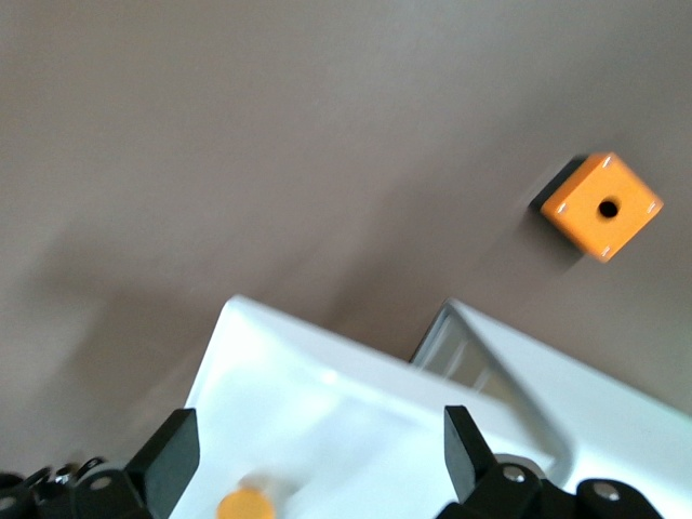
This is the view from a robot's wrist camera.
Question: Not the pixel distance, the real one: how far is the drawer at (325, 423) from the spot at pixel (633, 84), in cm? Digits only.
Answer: 45.6

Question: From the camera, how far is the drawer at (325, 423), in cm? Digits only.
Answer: 26.2

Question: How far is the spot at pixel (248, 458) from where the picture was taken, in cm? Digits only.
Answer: 27.2

